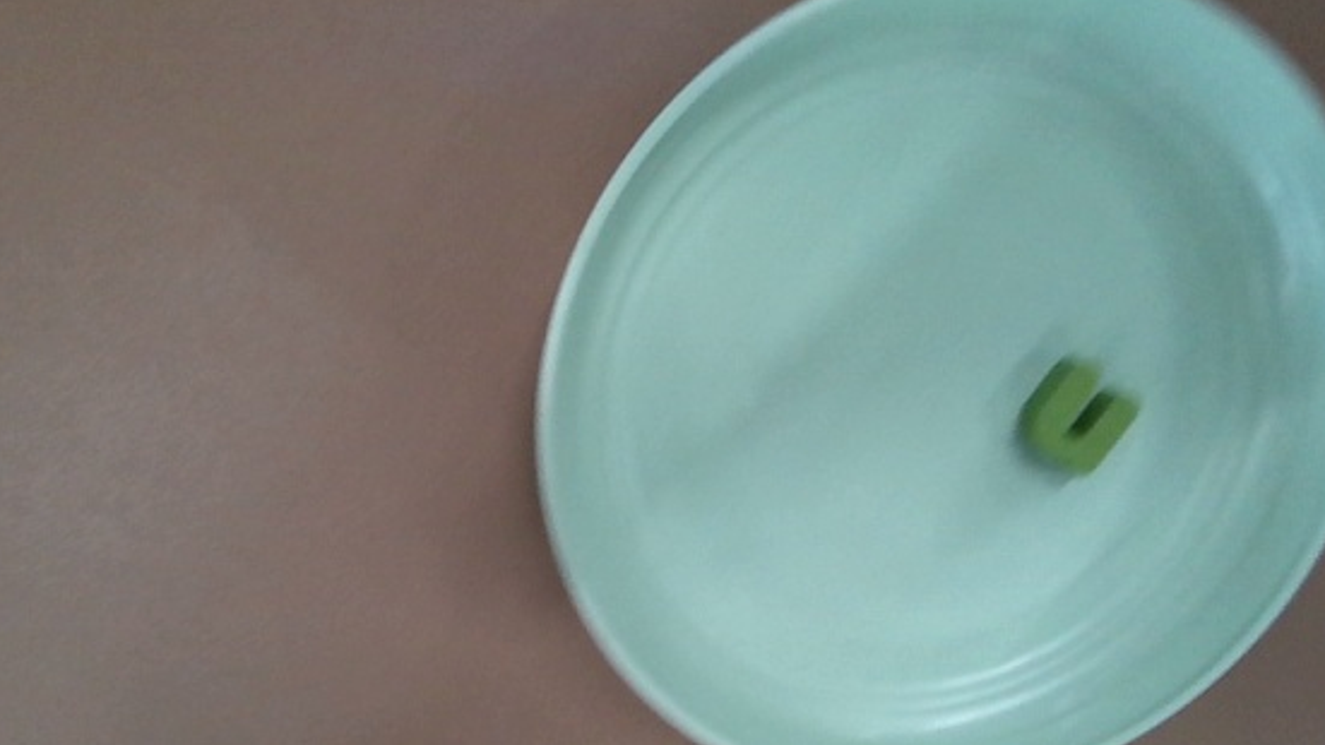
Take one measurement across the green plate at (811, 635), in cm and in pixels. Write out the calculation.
True span ≈ 19.9 cm
Edges: (640, 695), (1280, 56)
Apparent span = √((1280 - 640)² + (695 - 56)²) = 904 px
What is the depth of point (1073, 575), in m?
0.251
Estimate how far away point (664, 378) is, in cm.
22.7
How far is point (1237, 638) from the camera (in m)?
0.239
